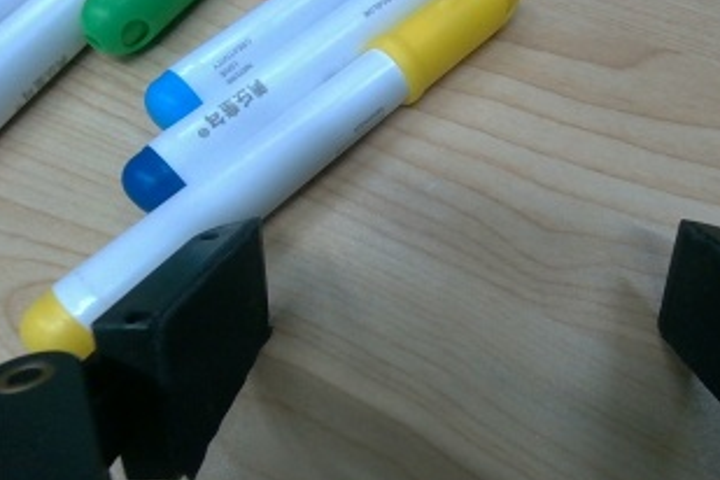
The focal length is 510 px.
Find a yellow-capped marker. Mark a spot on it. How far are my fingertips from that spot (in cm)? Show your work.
Where the fingertips would meet: at (453, 255), depth ≈ 11.2 cm
Yellow-capped marker: at (283, 154), depth ≈ 10.7 cm
Forward = object depth − fingertip depth = 10.7 − 11.2 = -0.5 cm
Right of the fingertips ≈ -3.6 cm
Down from the fingertips ≈ -2.1 cm
Straight-line distance = √(forward² + right² + down²) = √((-0.5)² + (-3.6)² + (-2.1)²) = 4.2 cm
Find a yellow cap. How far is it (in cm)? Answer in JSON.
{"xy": [429, 43], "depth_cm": 11.9}
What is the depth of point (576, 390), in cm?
9.6
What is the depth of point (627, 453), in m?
0.09
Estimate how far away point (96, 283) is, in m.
0.09
